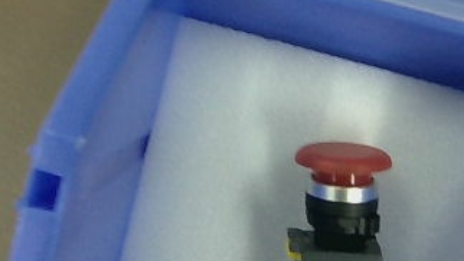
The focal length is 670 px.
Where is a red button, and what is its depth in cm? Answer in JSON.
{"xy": [336, 163], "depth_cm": 24.9}
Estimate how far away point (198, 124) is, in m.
0.29
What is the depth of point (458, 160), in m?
0.29
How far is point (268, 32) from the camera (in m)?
0.28
